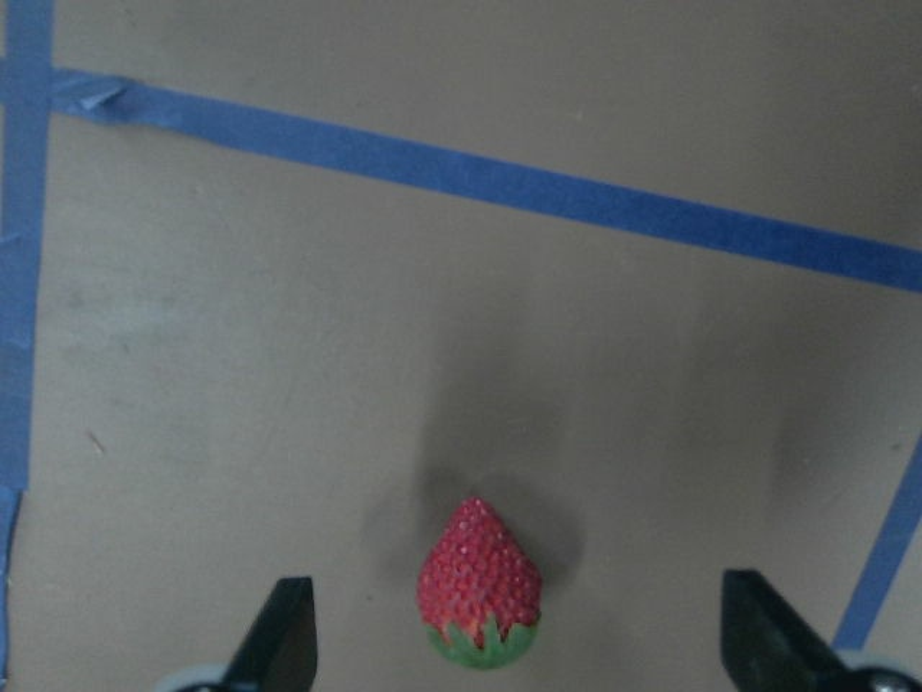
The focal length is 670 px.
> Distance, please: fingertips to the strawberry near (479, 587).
0.9 cm
